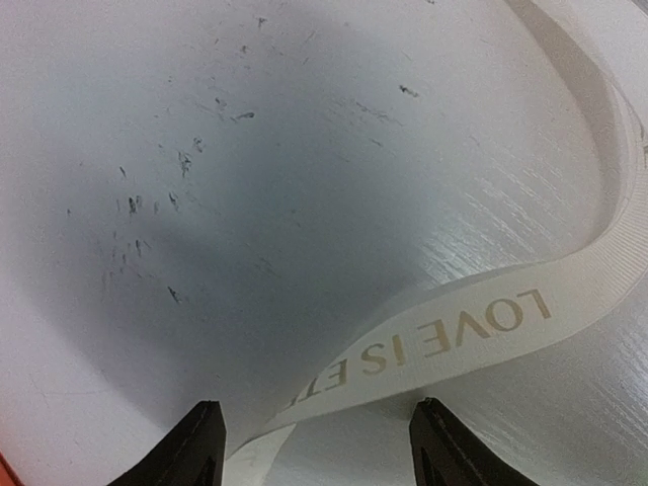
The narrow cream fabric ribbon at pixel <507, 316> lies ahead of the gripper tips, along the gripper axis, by 0.7 cm.
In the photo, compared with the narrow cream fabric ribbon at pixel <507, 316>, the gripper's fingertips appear lower.
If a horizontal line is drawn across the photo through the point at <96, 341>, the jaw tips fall below it.
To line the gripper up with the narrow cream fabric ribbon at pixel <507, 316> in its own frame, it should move 5.1 cm to the right and 3.1 cm up.
